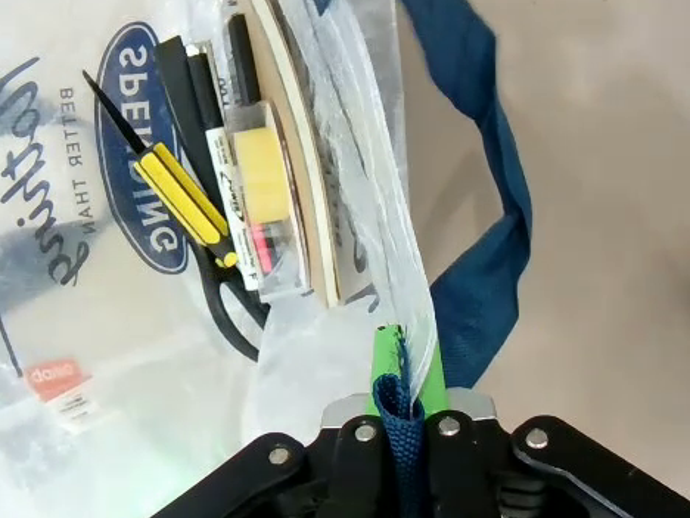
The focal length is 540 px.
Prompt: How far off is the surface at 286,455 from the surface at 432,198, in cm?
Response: 22.8 cm

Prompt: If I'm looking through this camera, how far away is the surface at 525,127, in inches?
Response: 10.8 in

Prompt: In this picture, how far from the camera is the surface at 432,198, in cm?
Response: 30.7 cm

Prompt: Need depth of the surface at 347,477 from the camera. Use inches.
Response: 3.6 in

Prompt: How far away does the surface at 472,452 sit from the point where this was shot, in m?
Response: 0.093 m

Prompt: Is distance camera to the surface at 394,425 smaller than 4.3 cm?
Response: no

